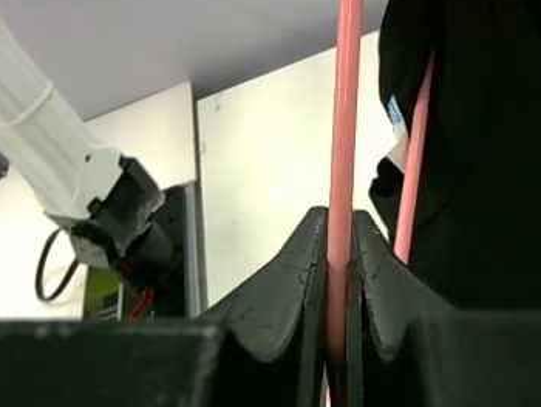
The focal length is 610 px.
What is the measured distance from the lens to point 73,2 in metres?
0.728

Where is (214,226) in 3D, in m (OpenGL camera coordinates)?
(-0.058, -0.023, -0.663)

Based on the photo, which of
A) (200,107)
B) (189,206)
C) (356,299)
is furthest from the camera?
(200,107)

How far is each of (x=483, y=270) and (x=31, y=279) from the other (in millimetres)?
606

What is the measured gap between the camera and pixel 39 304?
0.686 m

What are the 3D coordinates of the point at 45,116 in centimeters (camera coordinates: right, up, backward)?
(-16.7, 6.6, -47.1)

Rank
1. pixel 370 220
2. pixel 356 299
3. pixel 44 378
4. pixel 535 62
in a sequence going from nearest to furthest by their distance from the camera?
1. pixel 44 378
2. pixel 356 299
3. pixel 370 220
4. pixel 535 62

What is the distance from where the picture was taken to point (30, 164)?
48.8cm

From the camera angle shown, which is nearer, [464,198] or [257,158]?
[464,198]

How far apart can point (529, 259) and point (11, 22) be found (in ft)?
2.316

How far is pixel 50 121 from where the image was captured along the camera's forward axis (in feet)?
1.561

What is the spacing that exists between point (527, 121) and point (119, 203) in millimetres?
417

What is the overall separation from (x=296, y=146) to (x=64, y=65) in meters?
0.331

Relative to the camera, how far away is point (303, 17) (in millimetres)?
778

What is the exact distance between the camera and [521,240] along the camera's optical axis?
0.205 meters

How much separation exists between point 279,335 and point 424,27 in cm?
12.6

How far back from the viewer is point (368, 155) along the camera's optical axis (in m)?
0.633

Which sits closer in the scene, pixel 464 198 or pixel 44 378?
pixel 44 378

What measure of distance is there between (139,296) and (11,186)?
31.8cm

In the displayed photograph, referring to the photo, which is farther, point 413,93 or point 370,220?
point 413,93

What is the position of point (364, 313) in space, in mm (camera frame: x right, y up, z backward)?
(14, -17, -94)

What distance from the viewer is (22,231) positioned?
77.3 cm

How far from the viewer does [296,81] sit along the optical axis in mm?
758
